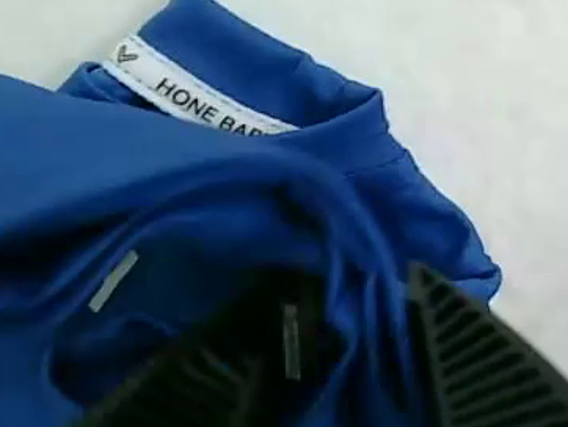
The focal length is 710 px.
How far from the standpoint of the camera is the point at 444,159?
6.97 inches

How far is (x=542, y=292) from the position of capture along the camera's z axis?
18.1cm

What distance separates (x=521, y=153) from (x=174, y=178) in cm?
9.2

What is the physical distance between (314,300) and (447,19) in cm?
8.7

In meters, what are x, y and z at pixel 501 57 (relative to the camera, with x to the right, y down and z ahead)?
(0.053, -0.038, 0.169)

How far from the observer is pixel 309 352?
119 mm

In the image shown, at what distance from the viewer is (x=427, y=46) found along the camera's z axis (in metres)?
0.171

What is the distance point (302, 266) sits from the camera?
127mm

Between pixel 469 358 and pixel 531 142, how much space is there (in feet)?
0.290

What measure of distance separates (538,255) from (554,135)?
31 millimetres

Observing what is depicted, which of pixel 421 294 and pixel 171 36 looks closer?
pixel 421 294

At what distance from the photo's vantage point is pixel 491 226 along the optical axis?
17.9cm

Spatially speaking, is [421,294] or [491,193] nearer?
[421,294]

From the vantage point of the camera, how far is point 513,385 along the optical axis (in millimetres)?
95

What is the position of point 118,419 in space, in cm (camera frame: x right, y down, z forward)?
(-2.1, 2.6, 9.3)

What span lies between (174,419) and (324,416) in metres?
0.040

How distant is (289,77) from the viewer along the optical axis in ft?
0.493

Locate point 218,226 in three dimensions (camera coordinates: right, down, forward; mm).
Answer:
(-11, 2, 128)

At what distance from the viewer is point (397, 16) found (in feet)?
0.559
